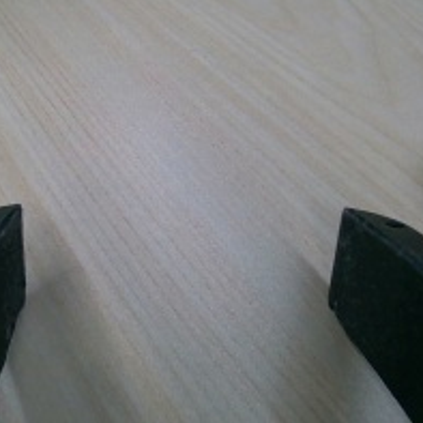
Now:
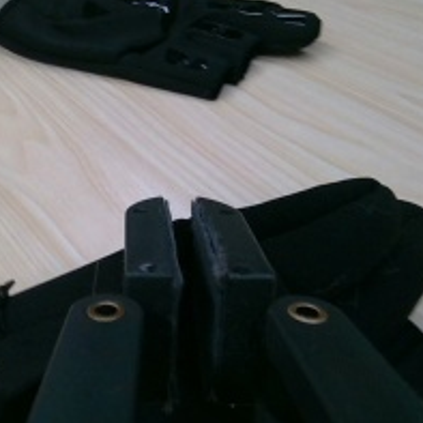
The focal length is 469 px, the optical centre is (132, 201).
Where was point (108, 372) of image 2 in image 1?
on the gripper
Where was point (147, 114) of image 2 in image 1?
out of view
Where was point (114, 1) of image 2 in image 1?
out of view
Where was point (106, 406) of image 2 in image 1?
on the gripper
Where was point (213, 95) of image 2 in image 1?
out of view
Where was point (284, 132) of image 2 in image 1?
out of view
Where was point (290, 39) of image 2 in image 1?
out of view
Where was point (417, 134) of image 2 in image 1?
out of view
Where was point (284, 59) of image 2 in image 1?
out of view
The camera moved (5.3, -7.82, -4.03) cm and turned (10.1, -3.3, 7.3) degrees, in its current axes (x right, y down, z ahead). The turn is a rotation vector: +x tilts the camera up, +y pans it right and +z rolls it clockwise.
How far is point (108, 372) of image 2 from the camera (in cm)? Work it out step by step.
Same point in image 1: it moves with the camera, so can't triangulate
Depth by eye ≈ 6.0 cm
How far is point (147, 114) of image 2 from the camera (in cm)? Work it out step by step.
Same point in image 1: out of view, so can't triangulate
Depth by eye ≈ 27.1 cm
